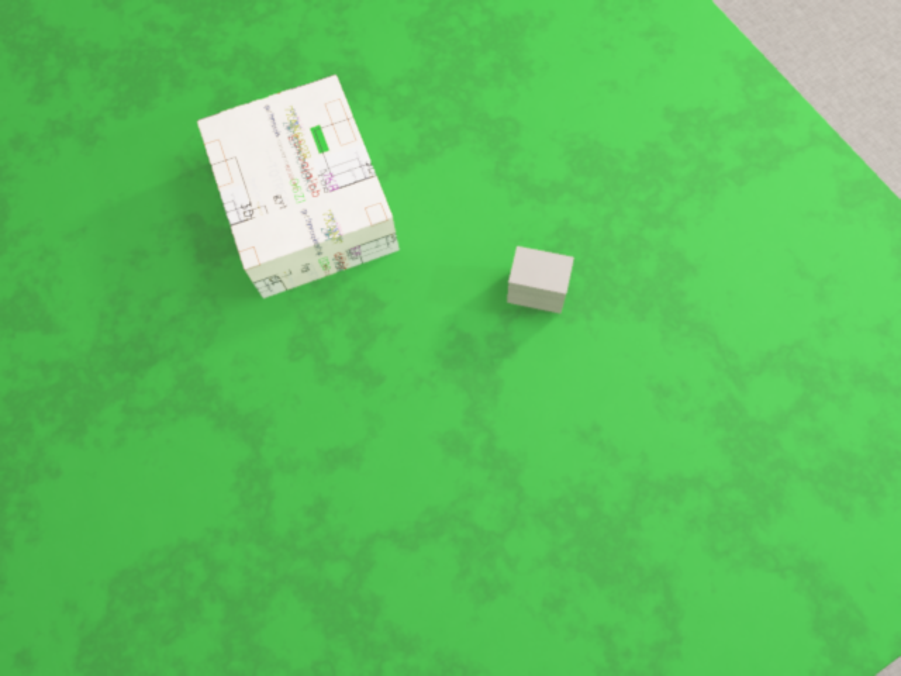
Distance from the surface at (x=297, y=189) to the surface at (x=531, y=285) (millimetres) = 288
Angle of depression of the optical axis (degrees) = 70
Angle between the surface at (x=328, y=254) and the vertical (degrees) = 0
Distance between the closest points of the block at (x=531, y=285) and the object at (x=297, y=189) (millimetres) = 143
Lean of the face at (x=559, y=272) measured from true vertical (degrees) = 90
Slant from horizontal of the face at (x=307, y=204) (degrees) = 0
